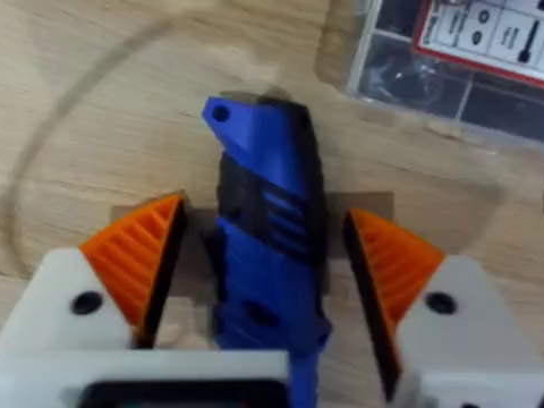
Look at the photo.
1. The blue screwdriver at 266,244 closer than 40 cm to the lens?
yes
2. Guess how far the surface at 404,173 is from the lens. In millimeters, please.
Looks like 205 mm.
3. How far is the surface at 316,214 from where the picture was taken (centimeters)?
Roughly 17.5 cm.
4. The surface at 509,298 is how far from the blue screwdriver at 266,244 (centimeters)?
Somewhere around 14.8 cm.
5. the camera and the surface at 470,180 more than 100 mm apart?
yes
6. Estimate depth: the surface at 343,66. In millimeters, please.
Its depth is about 188 mm.
